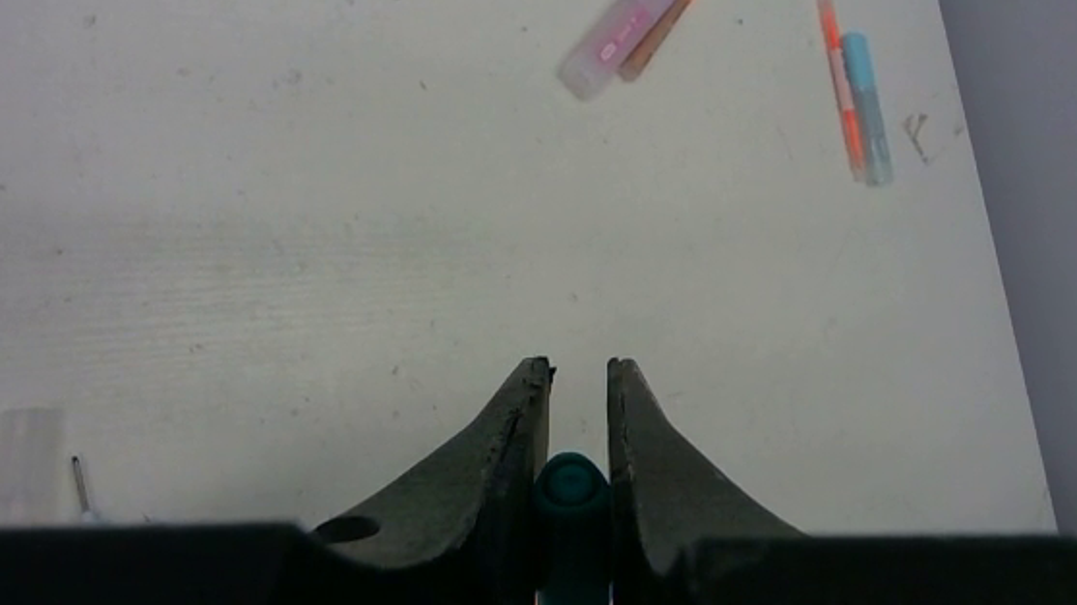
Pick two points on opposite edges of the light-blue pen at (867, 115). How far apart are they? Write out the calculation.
Real size ≈ 11.9 cm
Endpoints: (852, 32), (881, 184)
Apparent size = sqrt((881 - 852)^2 + (184 - 32)^2) = 155 px
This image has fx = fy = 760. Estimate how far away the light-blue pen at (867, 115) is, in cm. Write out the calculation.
Distance from the camera = focal length * real size / apparent size = 760 * 11.9 / 155 = 58.3 cm
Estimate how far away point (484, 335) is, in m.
0.36
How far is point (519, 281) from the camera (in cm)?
37.5
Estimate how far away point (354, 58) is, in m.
0.35
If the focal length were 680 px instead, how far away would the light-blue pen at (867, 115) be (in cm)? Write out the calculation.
Distance from the camera = focal length * real size / apparent size = 680 * 11.9 / 155 = 52.2 cm
